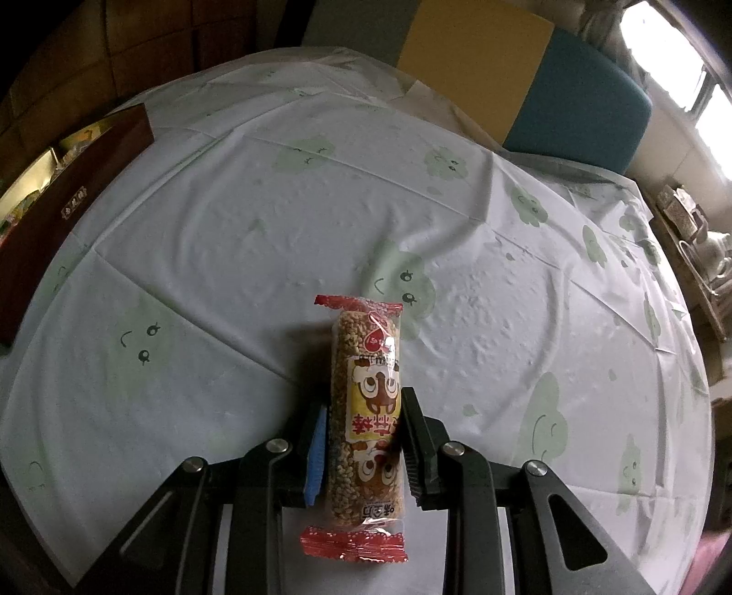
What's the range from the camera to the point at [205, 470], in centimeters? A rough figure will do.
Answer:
6 cm
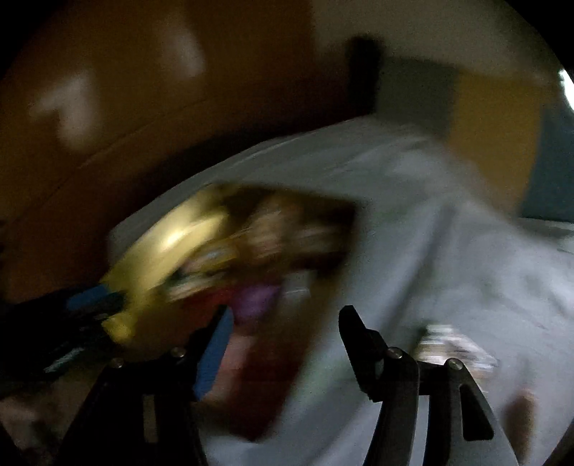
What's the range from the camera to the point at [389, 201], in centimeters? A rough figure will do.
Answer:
35 cm
